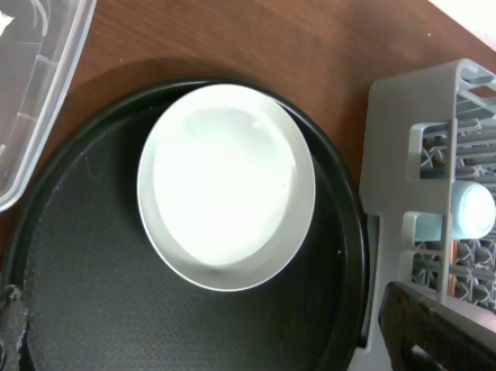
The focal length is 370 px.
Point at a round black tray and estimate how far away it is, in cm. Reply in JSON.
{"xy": [124, 320], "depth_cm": 30.0}
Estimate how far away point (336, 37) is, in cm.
44.1
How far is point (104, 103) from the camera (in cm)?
30.6
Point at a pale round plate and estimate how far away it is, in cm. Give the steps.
Position in the image: (226, 181)
Edges: (226, 84), (226, 290)
Span in pixels = 290 - 84 = 206 px
Actual span: about 18.9 cm
Depth = focal length * actual span / span in pixels = 370 * 18.9 / 206 = 33.9 cm
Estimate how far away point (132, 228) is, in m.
0.309
